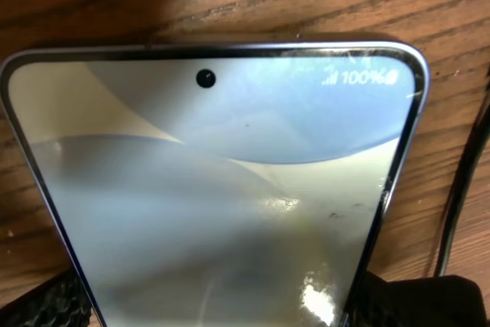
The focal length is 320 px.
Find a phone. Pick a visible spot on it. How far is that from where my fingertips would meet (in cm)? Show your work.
Where the fingertips would meet: at (221, 284), depth: about 9.5 cm
Phone: at (216, 151), depth: about 6.8 cm
Ahead = object depth - fingertip depth = 6.8 - 9.5 = -2.7 cm
Right of the fingertips: about -0.1 cm
Down from the fingertips: about -3.8 cm
Total distance = sqrt(ahead^2 + right^2 + down^2) = sqrt((-2.7)^2 + (-0.1)^2 + (-3.8)^2) = 4.7 cm
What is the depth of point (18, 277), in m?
0.089
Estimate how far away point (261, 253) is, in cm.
8.5
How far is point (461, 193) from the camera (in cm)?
13.4
